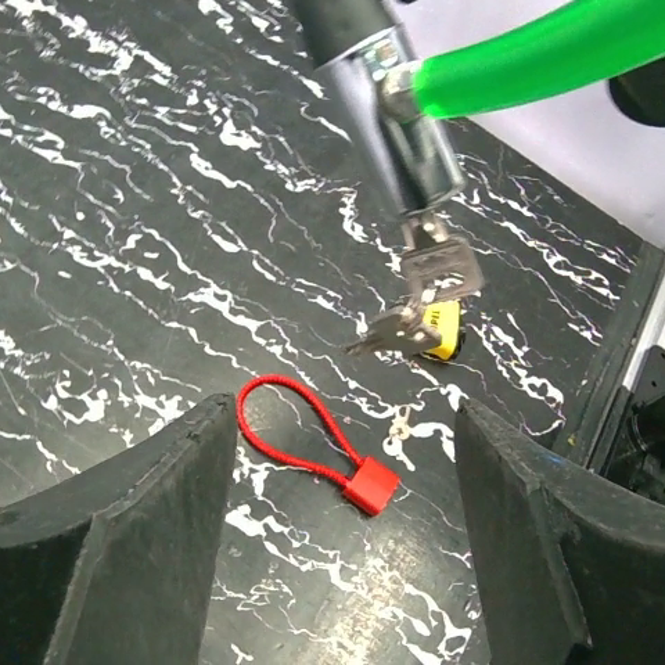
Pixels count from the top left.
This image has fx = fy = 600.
lateral correction for the green tube ... right
